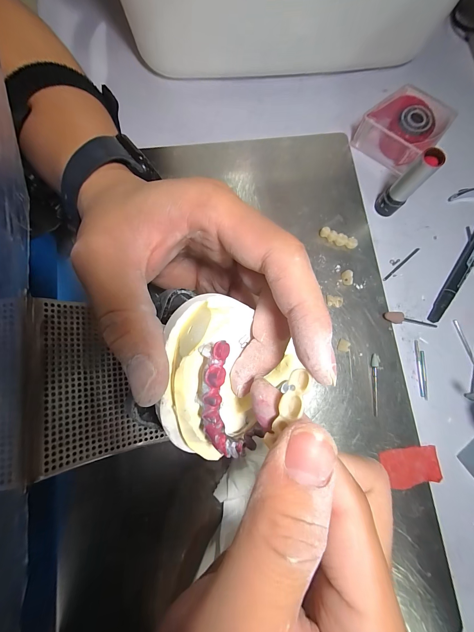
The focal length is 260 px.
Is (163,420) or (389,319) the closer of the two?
(163,420)

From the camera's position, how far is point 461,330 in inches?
8.64

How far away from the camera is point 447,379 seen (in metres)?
0.212

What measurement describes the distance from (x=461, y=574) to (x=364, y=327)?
183 mm

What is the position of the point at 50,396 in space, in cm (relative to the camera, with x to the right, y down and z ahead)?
(-10.5, 4.6, 15.0)

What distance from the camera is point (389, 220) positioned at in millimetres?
237

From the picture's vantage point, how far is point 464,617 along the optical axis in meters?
0.182

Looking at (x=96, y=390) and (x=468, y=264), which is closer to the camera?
(x=96, y=390)

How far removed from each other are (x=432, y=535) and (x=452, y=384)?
11.0cm

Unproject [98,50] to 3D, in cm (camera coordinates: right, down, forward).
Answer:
(-13.6, -26.1, 26.0)

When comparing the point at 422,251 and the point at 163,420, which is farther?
the point at 422,251

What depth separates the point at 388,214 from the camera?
236 millimetres

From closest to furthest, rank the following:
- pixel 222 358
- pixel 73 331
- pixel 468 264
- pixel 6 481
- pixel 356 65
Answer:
pixel 222 358 < pixel 6 481 < pixel 73 331 < pixel 468 264 < pixel 356 65

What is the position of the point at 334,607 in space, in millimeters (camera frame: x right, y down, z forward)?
(28, 85, 77)

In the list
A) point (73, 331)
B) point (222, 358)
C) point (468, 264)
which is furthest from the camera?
point (468, 264)

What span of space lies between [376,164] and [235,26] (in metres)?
0.163

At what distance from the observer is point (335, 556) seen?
0.261 feet

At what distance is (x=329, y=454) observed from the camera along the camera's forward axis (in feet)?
0.259

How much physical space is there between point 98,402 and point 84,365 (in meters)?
0.025

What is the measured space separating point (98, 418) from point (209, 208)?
0.476 ft

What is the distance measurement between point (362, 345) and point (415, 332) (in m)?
0.047

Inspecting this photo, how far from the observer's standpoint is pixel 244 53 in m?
0.229

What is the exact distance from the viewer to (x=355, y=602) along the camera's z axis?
2.92 inches
